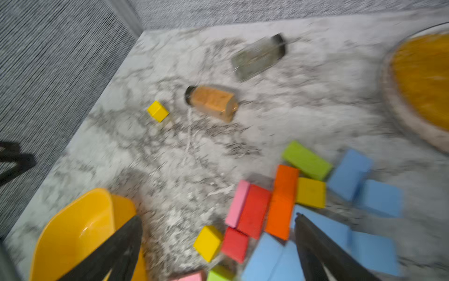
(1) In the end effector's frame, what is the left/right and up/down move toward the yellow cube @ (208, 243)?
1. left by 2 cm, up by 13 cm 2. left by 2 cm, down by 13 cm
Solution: 2. left by 2 cm, down by 13 cm
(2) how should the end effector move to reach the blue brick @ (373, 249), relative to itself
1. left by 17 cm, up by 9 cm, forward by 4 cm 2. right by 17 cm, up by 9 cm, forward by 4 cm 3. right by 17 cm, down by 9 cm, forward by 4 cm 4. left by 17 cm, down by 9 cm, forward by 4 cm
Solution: 3. right by 17 cm, down by 9 cm, forward by 4 cm
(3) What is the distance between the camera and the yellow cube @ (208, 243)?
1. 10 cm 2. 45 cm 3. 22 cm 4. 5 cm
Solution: 3. 22 cm
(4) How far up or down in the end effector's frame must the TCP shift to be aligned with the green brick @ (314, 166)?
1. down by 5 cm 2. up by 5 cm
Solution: 1. down by 5 cm
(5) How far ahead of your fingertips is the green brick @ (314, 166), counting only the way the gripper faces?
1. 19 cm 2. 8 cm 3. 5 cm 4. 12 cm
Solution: 4. 12 cm
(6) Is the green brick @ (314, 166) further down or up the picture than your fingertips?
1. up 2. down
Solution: 1. up
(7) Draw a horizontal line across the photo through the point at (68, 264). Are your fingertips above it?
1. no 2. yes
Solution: 2. yes
